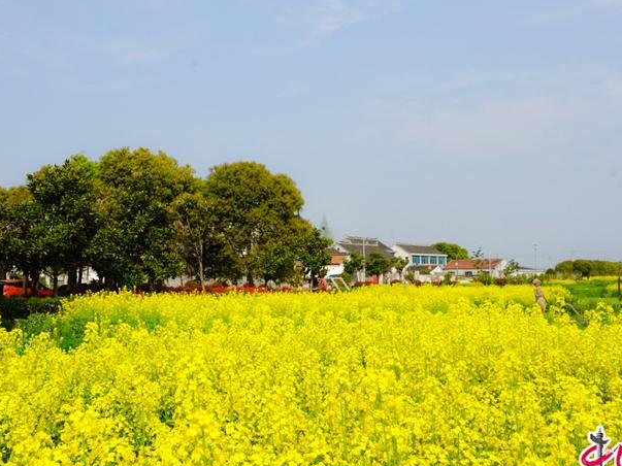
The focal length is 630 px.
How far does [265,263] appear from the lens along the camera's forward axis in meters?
40.6

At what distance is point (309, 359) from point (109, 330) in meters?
6.98

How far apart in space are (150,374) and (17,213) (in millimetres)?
20511

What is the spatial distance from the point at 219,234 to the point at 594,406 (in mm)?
34140

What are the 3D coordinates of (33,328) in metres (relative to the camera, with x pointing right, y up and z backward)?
(-7.64, -2.63, -17.10)

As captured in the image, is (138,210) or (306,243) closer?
(138,210)

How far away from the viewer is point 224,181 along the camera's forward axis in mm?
44652

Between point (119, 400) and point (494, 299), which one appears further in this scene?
point (494, 299)

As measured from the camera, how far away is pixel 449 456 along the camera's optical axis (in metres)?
6.33

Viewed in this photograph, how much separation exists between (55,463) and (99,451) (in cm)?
88

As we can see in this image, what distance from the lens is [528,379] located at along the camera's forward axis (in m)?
9.38

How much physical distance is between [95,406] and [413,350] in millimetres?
5524

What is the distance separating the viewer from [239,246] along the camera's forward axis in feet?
141

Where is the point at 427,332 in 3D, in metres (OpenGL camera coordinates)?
(2.00, -1.71, -11.06)

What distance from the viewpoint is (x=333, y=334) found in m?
11.4

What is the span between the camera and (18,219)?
26898mm

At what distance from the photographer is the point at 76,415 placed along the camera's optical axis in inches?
217

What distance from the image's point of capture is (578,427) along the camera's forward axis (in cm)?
640

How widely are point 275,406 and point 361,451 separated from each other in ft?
3.15

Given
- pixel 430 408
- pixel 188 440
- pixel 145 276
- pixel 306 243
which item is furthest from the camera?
pixel 306 243

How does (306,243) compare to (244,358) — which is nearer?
(244,358)

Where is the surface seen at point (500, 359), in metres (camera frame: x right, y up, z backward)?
(2.55, -1.70, -8.72)

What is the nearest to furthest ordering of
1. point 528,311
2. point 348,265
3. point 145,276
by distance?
point 528,311 → point 145,276 → point 348,265
